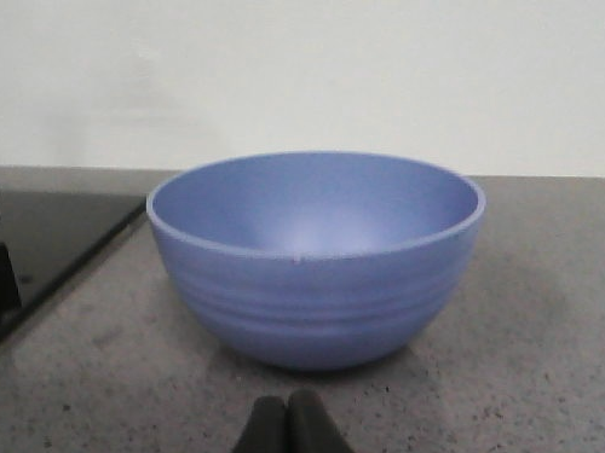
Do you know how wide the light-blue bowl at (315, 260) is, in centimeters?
Looks like 11.9 centimeters.

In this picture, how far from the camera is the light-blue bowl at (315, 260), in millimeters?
It's about 201 millimeters away.

